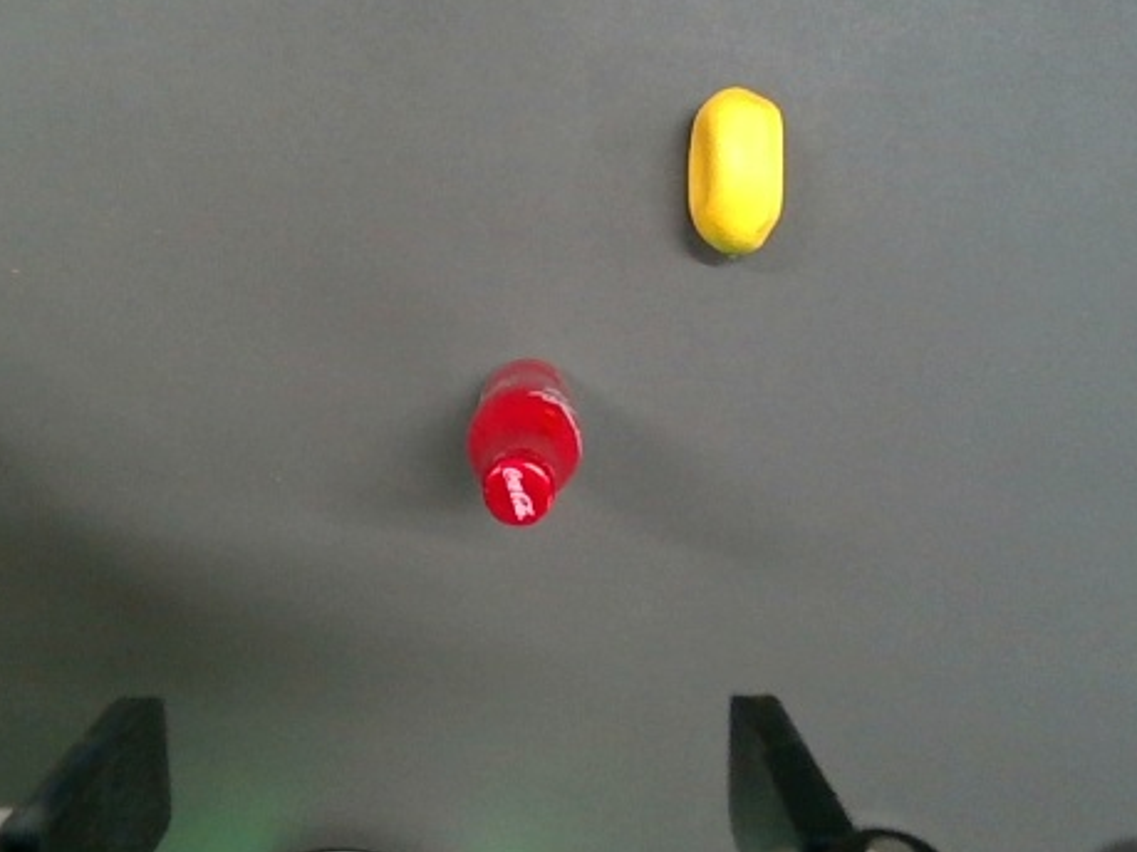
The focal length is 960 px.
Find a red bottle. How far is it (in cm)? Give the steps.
Pixel: (521, 429)
Edges: (472, 459), (576, 425)
Apparent size = sqrt((576 - 472)^2 + (459 - 425)^2) = 109 px
Real size: about 4.9 cm
Depth = focal length * real size / apparent size = 960 * 4.9 / 109 = 43.2 cm
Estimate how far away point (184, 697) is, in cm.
57.7
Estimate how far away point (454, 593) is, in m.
0.563
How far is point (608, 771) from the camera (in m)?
0.578
